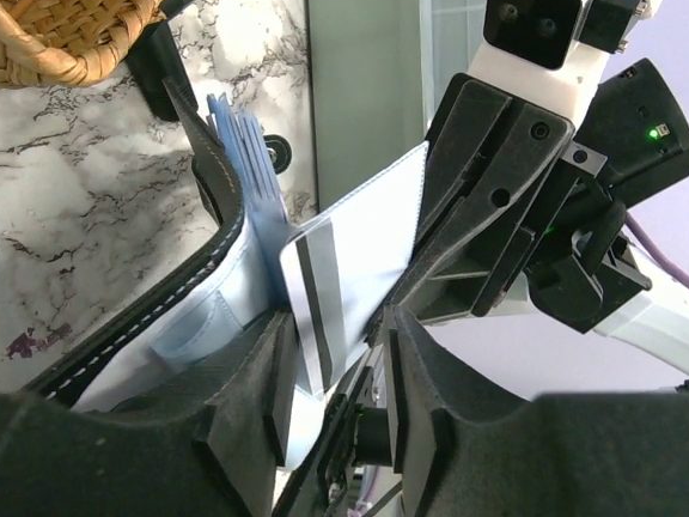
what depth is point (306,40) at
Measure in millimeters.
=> 430 millimeters
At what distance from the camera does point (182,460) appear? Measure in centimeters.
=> 5.5 centimeters
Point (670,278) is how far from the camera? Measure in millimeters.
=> 328 millimeters
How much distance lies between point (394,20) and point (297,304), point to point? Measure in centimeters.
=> 34.1 centimeters
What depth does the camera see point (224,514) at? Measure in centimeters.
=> 7.4 centimeters
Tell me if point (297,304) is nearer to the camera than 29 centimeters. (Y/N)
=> Y
